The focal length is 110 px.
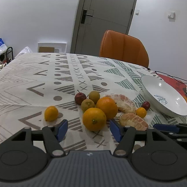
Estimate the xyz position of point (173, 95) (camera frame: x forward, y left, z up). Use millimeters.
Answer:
(333, -311, -5)

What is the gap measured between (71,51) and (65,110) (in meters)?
1.596

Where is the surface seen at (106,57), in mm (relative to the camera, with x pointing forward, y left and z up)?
(694, -87, 247)

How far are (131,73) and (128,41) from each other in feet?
1.728

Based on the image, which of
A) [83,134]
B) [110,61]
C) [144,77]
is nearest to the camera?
[83,134]

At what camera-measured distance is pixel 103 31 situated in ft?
4.917

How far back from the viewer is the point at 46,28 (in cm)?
128.2

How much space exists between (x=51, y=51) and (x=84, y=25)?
66.4cm

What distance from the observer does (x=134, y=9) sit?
129.3cm

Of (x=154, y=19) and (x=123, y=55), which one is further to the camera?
(x=154, y=19)

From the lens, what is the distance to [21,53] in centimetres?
121.2

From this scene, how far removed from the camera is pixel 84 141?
0.515 feet

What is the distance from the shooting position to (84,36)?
1.494m

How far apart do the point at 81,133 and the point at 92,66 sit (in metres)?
0.276

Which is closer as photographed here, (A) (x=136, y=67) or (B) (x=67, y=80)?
(B) (x=67, y=80)

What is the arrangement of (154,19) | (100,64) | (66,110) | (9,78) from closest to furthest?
(66,110), (9,78), (100,64), (154,19)

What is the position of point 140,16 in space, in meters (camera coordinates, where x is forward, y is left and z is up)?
(1.202, -0.733, 1.178)

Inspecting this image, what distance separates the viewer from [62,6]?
1.128 m

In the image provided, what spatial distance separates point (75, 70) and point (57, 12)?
1.465 metres

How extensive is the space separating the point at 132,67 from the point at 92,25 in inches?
50.98

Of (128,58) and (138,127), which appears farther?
(128,58)

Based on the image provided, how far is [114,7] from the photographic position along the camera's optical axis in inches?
49.65

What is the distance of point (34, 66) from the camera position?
1.042 ft
